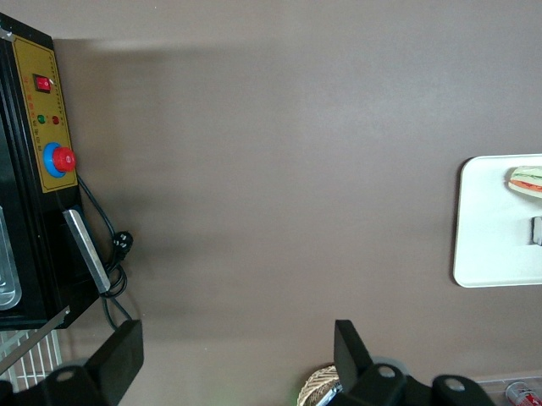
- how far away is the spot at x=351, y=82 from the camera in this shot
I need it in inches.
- Depth: 22.4 in.
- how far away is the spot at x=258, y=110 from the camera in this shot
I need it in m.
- About 0.577 m.
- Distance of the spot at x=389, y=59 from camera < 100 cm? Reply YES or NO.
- YES.
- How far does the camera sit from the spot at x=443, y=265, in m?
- I'd estimate 0.644 m.
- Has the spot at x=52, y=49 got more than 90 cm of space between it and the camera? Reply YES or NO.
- NO.
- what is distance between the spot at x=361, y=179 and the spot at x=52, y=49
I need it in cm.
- About 56.6 cm, straight-line.
